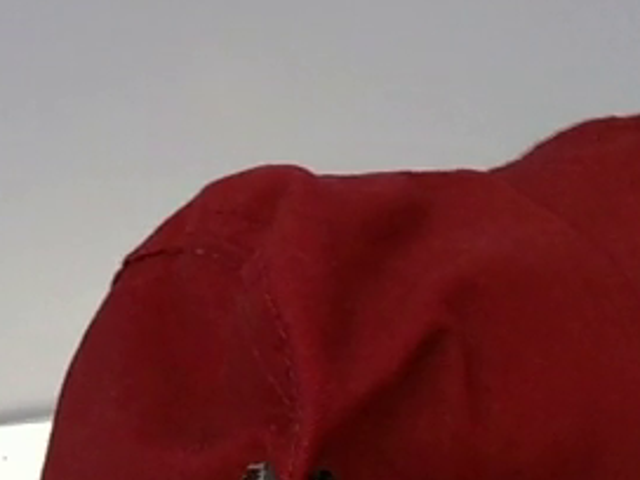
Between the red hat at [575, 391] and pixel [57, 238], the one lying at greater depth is pixel [57, 238].
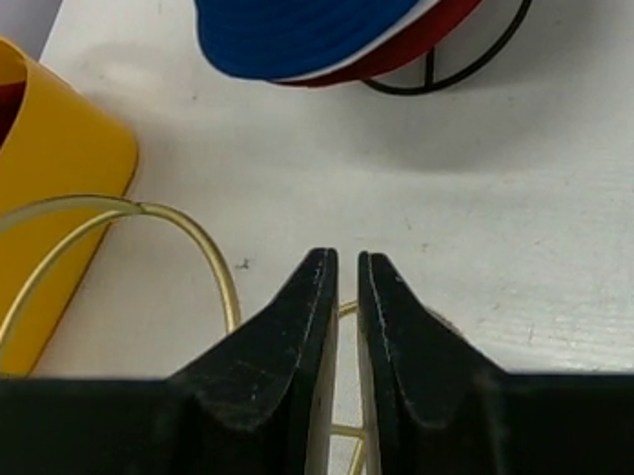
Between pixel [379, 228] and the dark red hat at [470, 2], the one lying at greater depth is pixel [379, 228].
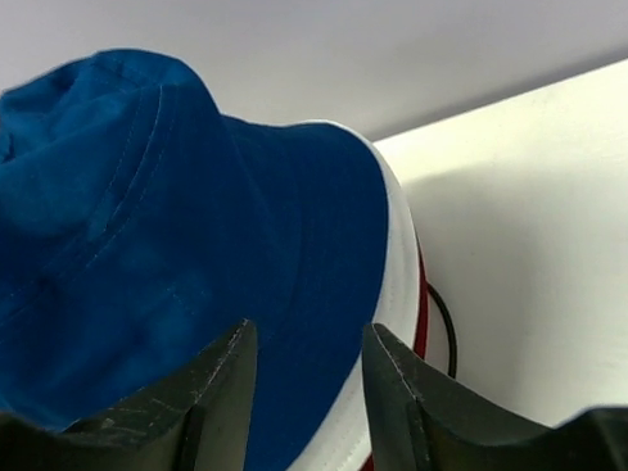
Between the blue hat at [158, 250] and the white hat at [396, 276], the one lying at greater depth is the white hat.
